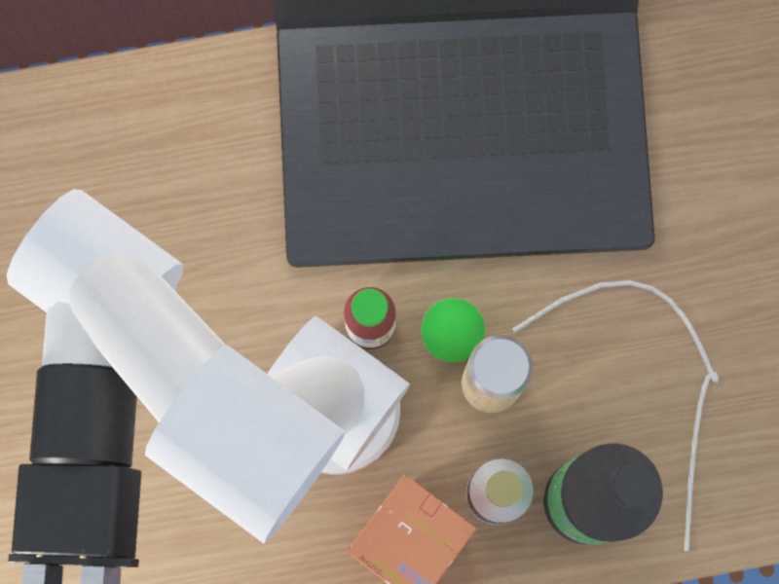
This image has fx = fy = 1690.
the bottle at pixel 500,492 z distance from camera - 139cm
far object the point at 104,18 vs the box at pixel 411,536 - the point at 104,18
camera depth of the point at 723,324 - 153cm
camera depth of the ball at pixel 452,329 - 147cm
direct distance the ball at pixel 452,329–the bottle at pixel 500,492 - 16cm
